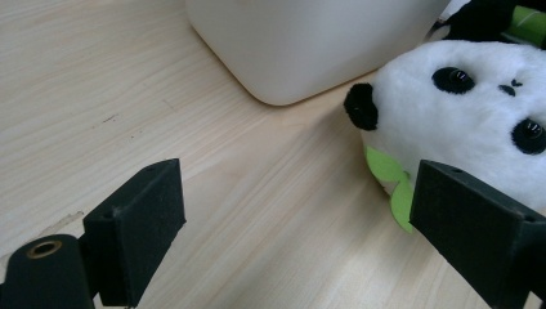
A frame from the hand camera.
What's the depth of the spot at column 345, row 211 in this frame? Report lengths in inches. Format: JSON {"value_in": 8.5}
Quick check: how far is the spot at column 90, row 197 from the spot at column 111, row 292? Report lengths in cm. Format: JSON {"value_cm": 14.6}
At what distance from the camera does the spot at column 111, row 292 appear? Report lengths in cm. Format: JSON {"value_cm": 6.6}
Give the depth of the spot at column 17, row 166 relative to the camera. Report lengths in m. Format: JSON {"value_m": 0.188}
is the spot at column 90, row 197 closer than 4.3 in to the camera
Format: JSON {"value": false}
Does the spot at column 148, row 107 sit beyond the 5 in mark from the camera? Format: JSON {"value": true}
